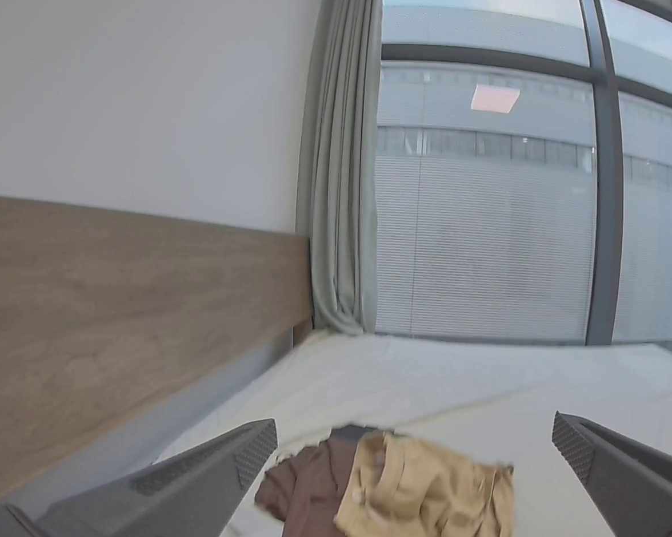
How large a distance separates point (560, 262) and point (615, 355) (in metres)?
0.59

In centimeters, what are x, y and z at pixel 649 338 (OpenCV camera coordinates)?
(175.9, 41.0, 106.0)

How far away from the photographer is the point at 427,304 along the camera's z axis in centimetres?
149.6

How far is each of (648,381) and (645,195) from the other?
3.648 feet

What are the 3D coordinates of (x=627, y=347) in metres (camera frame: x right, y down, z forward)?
(1.551, 0.441, 1.073)

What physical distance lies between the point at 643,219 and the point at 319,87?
194.1 cm

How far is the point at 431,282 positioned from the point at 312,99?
1.14 m

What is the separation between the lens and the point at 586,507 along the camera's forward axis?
312 millimetres

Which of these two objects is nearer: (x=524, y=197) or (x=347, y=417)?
(x=347, y=417)

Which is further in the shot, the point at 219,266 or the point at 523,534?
the point at 219,266

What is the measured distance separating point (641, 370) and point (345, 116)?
5.934 ft

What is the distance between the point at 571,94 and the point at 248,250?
1930 mm

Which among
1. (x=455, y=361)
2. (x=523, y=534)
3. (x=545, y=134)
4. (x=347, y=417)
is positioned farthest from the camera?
(x=545, y=134)

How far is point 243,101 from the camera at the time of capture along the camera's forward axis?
94.0 centimetres

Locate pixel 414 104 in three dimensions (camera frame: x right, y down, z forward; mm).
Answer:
(394, -912, 1472)

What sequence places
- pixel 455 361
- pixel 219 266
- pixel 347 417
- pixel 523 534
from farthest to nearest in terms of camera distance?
pixel 455 361 > pixel 219 266 > pixel 347 417 > pixel 523 534

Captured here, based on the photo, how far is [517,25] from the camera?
1.29m

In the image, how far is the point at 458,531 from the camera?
31.6cm

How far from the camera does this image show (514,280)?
1.38 metres

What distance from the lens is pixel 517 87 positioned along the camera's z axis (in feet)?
4.34

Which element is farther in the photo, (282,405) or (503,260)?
(503,260)

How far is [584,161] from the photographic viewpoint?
124.4 cm

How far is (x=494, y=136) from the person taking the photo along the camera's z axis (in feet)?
4.50
